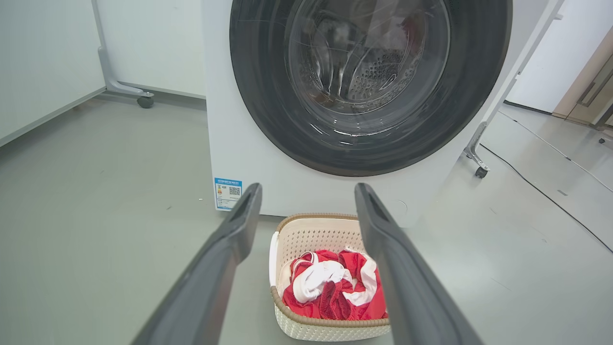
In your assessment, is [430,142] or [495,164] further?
[495,164]

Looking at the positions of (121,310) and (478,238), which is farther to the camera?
(478,238)

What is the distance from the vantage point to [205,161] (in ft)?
2.87

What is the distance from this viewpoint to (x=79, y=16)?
34.11 inches

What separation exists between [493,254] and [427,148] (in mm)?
560

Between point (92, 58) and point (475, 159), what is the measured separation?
200.9 cm

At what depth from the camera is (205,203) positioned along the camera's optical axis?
0.72m

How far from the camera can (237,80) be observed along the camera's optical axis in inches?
17.20

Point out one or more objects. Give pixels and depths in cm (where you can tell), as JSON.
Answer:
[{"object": "laundry basket", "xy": [311, 235], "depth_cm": 56.5}, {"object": "black cable", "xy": [558, 205]}]

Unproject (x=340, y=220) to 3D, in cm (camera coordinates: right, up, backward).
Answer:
(7.4, -8.3, -54.3)

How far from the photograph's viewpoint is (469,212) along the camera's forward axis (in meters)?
0.96

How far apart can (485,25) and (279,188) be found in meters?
0.53

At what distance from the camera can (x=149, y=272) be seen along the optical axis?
1.692 feet

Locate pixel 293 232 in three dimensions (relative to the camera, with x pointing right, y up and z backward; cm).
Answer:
(-3.6, -11.2, -53.9)

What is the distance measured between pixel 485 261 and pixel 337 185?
587 mm

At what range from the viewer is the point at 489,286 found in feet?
2.22

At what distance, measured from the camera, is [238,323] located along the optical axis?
0.47 metres

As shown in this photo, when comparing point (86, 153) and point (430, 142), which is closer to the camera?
point (430, 142)
